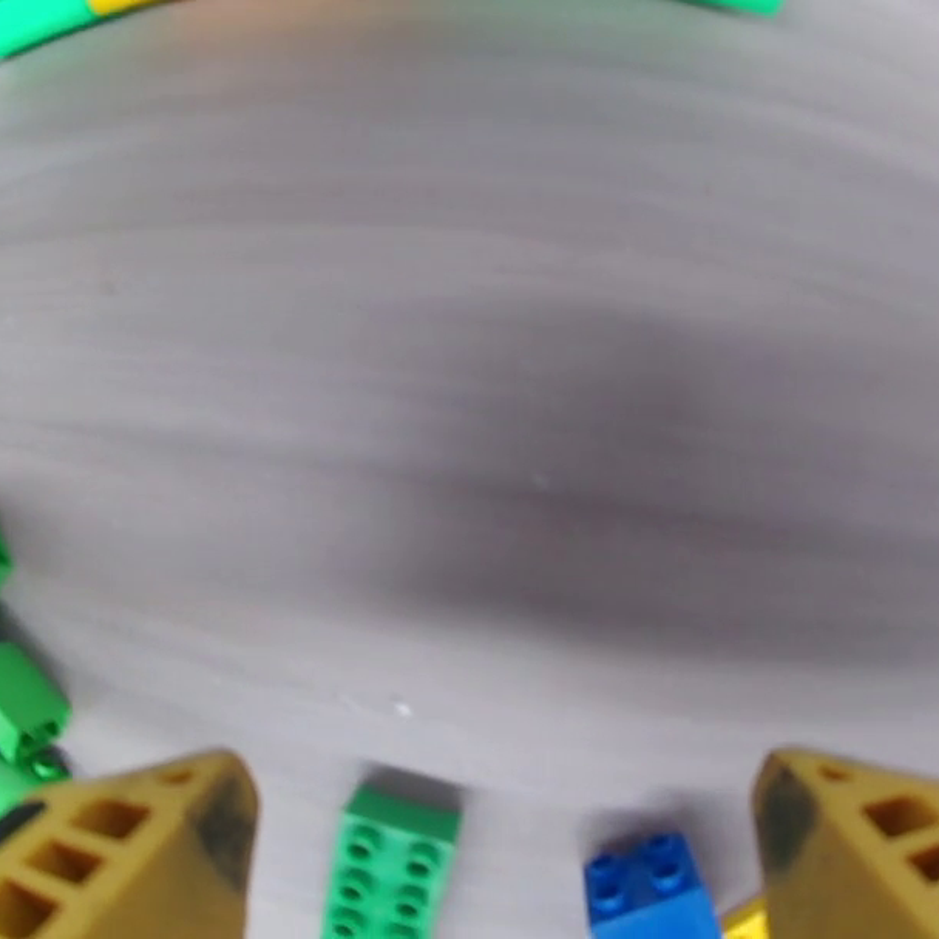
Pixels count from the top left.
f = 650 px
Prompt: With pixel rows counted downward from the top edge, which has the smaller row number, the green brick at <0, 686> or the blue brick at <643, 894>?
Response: the green brick

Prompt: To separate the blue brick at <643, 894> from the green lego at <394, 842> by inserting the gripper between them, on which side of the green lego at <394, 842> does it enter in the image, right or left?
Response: right

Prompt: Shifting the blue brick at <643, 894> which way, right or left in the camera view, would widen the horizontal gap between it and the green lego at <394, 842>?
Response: right

